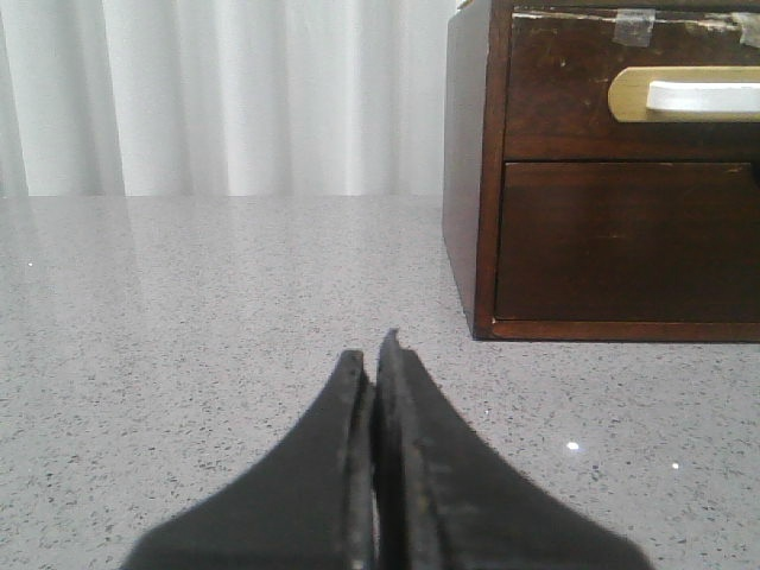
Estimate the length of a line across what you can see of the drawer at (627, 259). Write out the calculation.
Real size ~ 9.9 cm
Endpoints: (627, 163), (627, 321)
Size in the image = 321 - 163 = 158 px
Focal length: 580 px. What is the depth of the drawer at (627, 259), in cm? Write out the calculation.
Distance = focal length * real size / size in the image = 580 * 9.9 / 158 = 36.3 cm
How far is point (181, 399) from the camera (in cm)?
31.3
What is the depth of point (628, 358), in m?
0.351
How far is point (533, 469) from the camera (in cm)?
25.8
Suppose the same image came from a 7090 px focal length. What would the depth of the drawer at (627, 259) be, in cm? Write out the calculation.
Distance = focal length * real size / size in the image = 7090 * 9.9 / 158 = 444.2 cm
